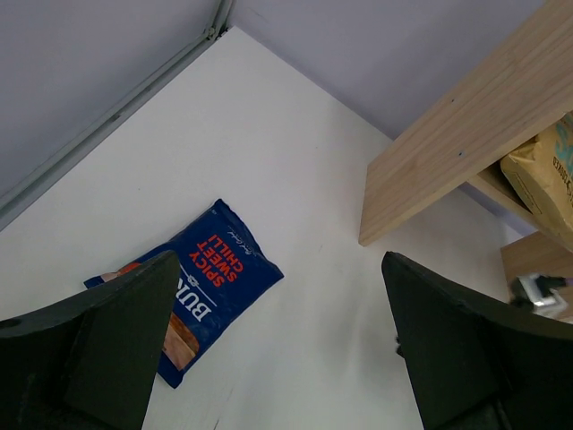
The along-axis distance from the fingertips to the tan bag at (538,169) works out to two hundred ten millimetres.
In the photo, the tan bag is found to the right of the gripper.
